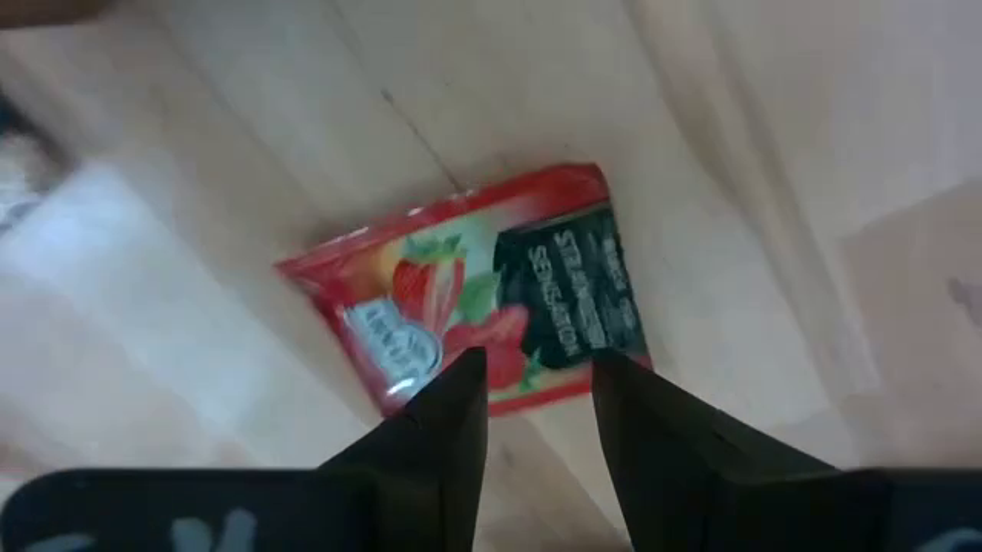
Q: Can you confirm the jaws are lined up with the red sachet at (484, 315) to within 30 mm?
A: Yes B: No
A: A
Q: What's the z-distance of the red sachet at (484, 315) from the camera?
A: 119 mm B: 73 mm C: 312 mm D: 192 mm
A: A
